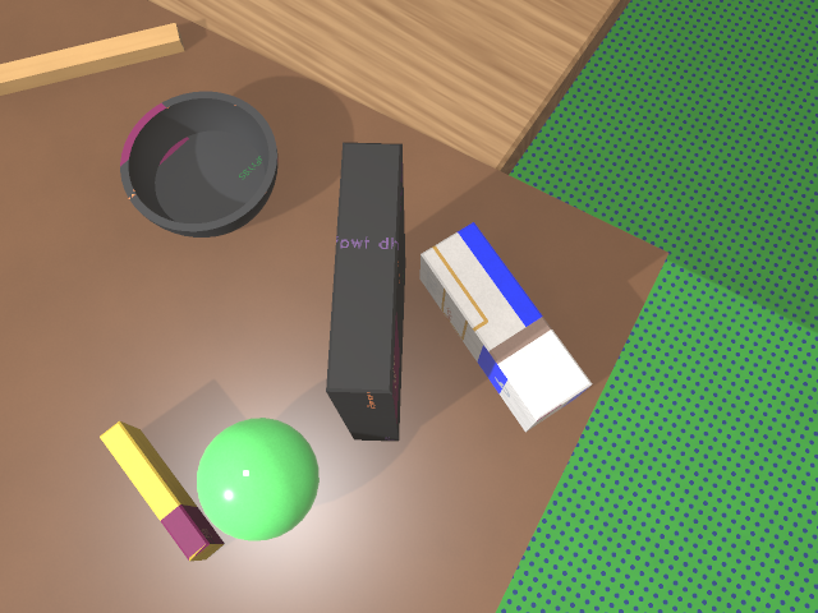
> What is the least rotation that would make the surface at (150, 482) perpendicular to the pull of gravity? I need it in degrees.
About 1 deg
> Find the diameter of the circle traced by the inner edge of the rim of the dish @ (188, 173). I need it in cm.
About 5.7 cm
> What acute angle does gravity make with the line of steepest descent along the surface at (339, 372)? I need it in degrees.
About 90 deg
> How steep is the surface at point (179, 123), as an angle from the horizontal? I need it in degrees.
About 72 deg
